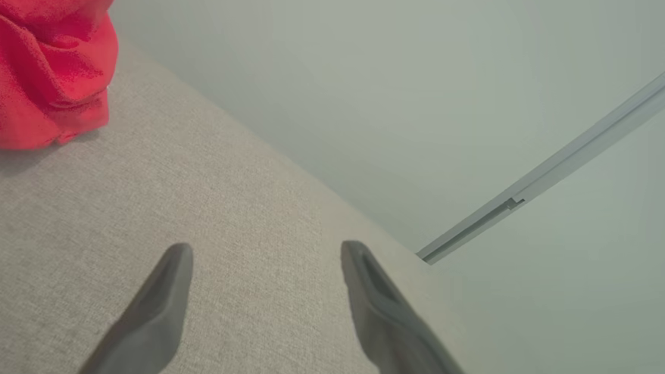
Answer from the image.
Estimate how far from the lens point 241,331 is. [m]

about 0.212 m

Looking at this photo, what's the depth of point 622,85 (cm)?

about 73.4 cm

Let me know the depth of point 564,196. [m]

about 0.881 m

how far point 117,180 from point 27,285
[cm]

about 8.7 cm

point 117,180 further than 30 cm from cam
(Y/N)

N

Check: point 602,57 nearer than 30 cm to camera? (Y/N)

N

